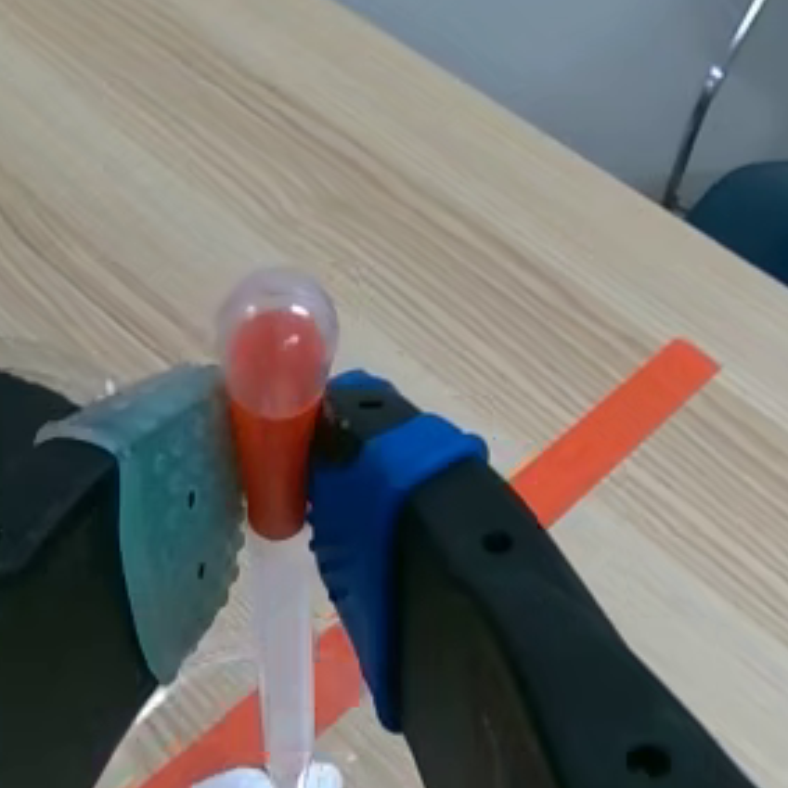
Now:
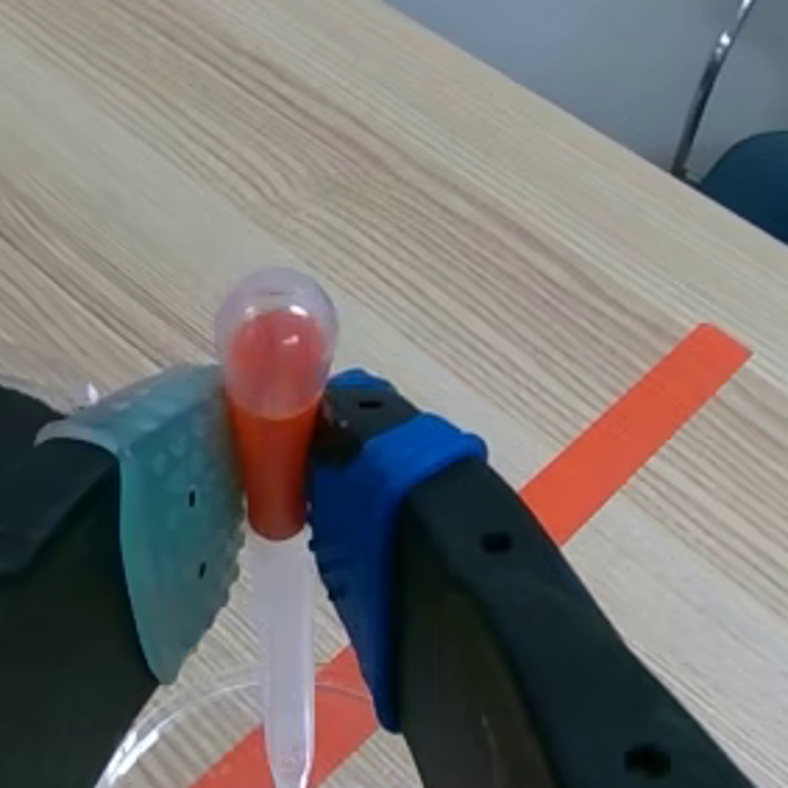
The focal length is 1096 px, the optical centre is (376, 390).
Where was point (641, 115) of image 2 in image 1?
[635, 143]
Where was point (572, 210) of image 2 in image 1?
[557, 231]
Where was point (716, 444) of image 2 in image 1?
[685, 449]
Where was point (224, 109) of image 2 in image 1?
[235, 131]
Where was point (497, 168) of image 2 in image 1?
[488, 191]
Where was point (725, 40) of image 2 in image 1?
[716, 73]
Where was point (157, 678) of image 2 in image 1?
on the gripper
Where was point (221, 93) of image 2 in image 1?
[232, 115]
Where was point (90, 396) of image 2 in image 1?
[107, 392]
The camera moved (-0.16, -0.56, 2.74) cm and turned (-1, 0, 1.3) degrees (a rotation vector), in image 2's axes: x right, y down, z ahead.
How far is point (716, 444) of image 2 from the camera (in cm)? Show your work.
Same point in image 1: (685, 449)
Lens distortion: small
Corrected for the turn = (685, 449) rotated by (1, 0, -1.3) degrees = (686, 423)
Disparity in x = 686 - 716 = -30 px
Pixels from centre = 686 - 376 = 310 px
Depth = (focal length * move right - pixels from centre * move ahead) / disparity = (1096 * (-0.16) - 310 * 2.74) / (-30) = (-175.36 - 849.4) / (-30) = -1024.76 / (-30) = 34.2 cm
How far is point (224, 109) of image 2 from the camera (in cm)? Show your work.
Same point in image 1: (235, 131)
Lens distortion: small
Corrected for the turn = (235, 131) rotated by (1, 0, -1.3) degrees = (228, 114)
Disparity in y = 114 - 109 = 5 px, too small to triangulate
Estimated depth ≈ 41.2 cm
